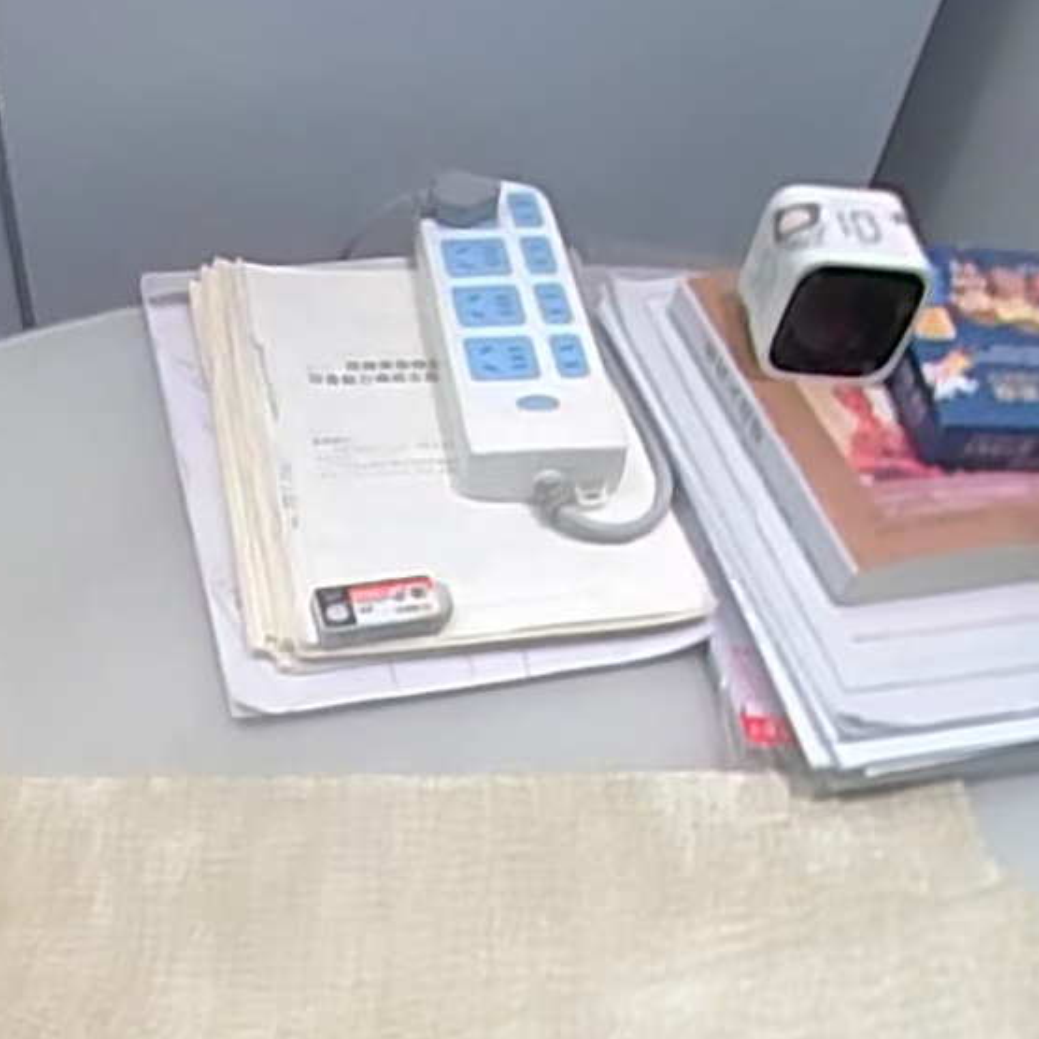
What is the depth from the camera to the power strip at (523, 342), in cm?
65.1
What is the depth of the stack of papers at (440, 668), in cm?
62.3
